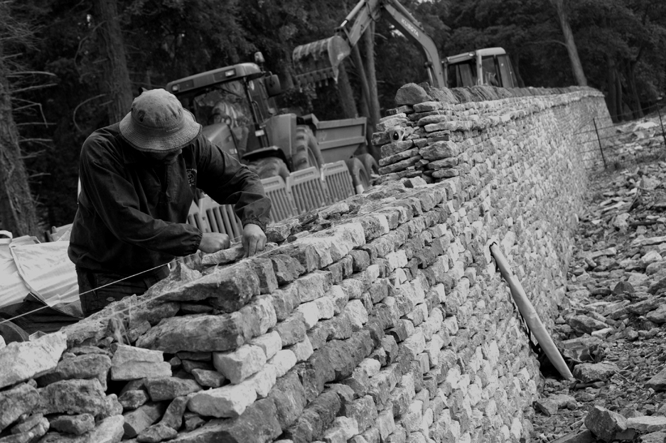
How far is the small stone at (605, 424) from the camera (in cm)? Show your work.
Endpoints: (589, 410), (624, 431)
True size: about 26.9 cm
Size in pixels = sqrt((624 - 589)^2 + (431 - 410)^2) = 41 px
Focal length: about 730 px
Depth = focal length * true size / size in pixels = 730 * 26.9 / 41 = 479.0 cm
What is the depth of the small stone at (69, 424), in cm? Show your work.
Endpoints: (50, 426), (95, 424)
True size: about 13.2 cm
Size in pixels = sqrt((95 - 50)^2 + (426 - 424)^2) = 45 px
Depth = focal length * true size / size in pixels = 730 * 13.2 / 45 = 214.1 cm
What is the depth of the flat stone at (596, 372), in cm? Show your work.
Endpoints: (572, 373), (618, 371)
True size: about 39.0 cm
Size in pixels = sqrt((618 - 572)^2 + (373 - 371)^2) = 46 px
Depth = focal length * true size / size in pixels = 730 * 39.0 / 46 = 618.9 cm
